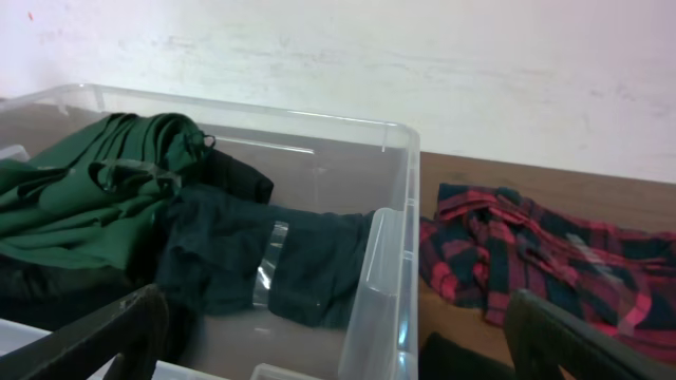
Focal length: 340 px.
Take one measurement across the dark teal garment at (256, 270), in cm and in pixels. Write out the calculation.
True size ≈ 9.3 cm
Edge pixels: (250, 307), (267, 206)
Size in the image = √((267 − 250)² + (307 − 206)²) = 102 px
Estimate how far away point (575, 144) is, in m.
0.553
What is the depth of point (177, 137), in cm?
32.6
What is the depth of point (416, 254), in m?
0.170
